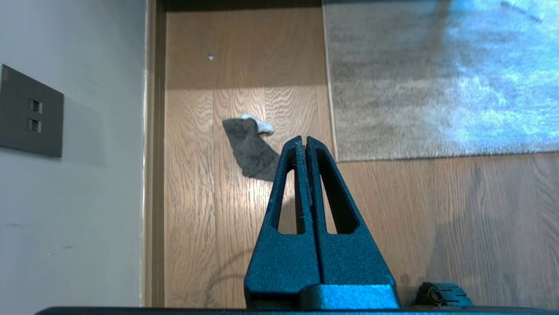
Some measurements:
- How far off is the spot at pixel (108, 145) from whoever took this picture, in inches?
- 18.5 inches
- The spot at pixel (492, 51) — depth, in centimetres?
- 70.5 centimetres
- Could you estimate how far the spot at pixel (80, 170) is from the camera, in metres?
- 0.398 metres
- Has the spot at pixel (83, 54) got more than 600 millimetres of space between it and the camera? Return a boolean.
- False
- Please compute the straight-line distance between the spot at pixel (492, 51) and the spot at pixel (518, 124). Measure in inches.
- 7.5 inches
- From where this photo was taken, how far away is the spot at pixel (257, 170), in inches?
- 25.2 inches
